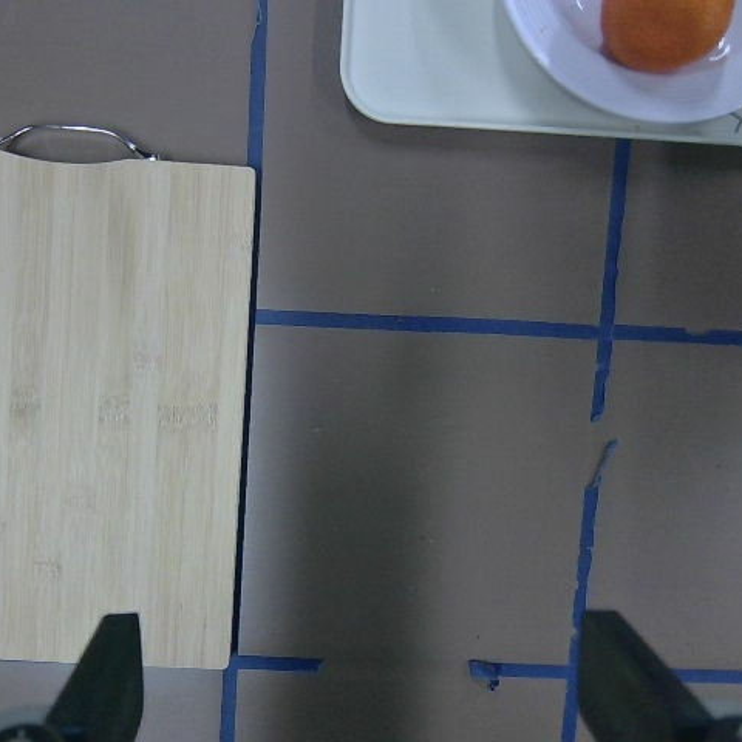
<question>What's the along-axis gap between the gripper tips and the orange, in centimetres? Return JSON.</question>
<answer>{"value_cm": 28.2}</answer>
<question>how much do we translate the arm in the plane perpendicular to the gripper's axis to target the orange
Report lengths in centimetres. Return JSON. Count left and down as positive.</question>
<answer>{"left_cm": -19.7, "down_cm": -22.7}</answer>
